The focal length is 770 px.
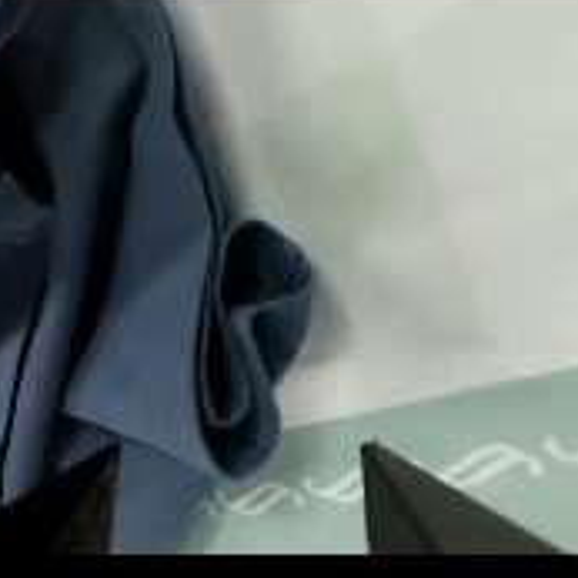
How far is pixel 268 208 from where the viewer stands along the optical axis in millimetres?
201

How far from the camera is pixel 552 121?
0.533 feet

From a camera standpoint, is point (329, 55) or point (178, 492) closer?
point (329, 55)

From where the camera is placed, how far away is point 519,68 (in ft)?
0.536

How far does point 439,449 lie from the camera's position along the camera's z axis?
0.192m

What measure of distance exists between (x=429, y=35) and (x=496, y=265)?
2.06 inches

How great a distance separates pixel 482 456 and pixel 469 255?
4.9cm

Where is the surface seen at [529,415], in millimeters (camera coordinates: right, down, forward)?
(55, 29, 178)

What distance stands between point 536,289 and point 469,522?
54 mm

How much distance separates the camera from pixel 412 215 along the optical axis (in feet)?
0.595

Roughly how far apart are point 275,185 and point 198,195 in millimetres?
20

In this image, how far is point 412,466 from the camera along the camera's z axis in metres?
0.179

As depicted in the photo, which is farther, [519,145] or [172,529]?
[172,529]

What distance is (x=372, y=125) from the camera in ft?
0.594

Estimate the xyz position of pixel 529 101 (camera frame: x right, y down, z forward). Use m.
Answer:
(0.049, -0.039, 0.164)

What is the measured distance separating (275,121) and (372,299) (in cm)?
5.1

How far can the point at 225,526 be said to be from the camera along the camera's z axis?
0.785 ft

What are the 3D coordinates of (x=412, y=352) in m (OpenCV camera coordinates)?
(0.030, 0.016, 0.190)

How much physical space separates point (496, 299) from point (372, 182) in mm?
39

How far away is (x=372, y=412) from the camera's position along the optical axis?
0.200 m

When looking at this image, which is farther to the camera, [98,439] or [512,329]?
[98,439]
